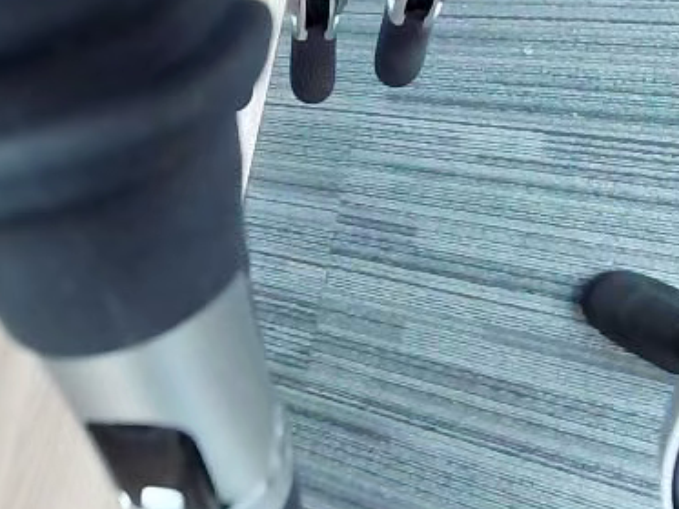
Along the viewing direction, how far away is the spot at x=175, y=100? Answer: 5.9 centimetres.
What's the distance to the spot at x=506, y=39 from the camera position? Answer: 59.9 centimetres.
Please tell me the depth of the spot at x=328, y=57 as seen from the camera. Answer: 17.6 centimetres.
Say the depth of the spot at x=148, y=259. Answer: 6.6 centimetres.
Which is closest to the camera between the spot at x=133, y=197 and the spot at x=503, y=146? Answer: The spot at x=133, y=197.
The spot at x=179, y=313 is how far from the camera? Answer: 7.2 centimetres.
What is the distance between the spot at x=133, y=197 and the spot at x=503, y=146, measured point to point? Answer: 57.6 centimetres.
